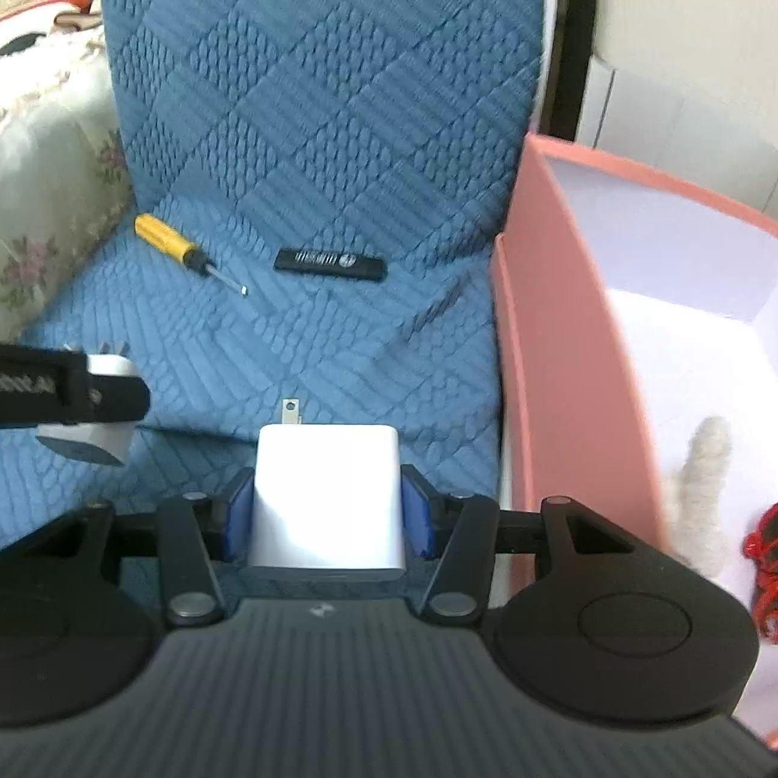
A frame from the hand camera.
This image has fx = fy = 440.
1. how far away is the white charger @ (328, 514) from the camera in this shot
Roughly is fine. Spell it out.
twelve centimetres
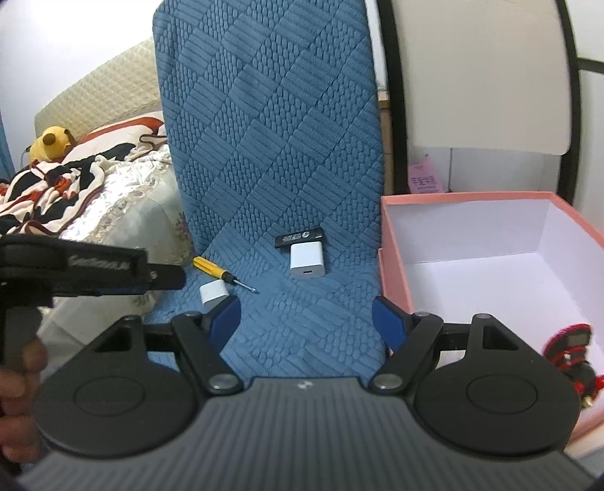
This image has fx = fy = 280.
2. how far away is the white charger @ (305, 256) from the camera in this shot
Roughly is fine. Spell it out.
forty centimetres
